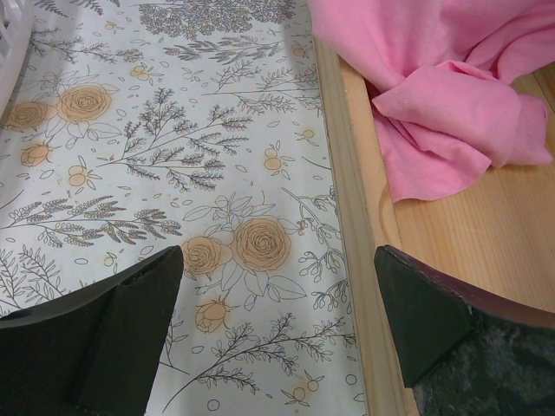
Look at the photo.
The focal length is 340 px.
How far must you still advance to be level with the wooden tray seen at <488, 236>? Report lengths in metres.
~0.06 m

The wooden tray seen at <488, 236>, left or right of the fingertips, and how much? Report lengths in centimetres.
15 cm right

